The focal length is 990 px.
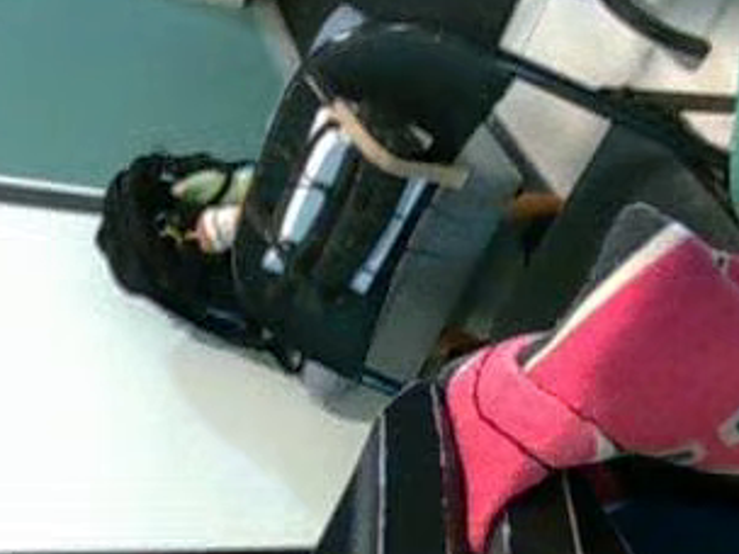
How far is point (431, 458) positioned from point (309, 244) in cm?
88.1

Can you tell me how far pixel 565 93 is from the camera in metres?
0.913

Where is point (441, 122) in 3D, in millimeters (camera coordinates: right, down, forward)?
(68, -148, 944)

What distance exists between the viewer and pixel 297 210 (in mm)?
956

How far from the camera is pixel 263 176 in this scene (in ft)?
3.240

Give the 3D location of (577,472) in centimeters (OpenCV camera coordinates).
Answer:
(1.7, 1.6, 8.1)

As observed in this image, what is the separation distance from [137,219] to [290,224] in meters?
0.558

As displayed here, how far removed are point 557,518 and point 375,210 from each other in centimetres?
86.5

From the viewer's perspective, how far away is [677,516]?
0.087 metres

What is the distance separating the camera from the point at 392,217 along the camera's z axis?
941 millimetres

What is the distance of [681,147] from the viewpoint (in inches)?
35.55

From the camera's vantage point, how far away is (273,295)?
3.233ft

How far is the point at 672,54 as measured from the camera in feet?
4.407

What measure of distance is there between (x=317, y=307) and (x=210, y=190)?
0.556 meters

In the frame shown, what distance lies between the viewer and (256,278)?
3.250ft

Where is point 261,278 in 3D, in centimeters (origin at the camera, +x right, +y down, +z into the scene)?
(-10.9, 0.1, 98.8)
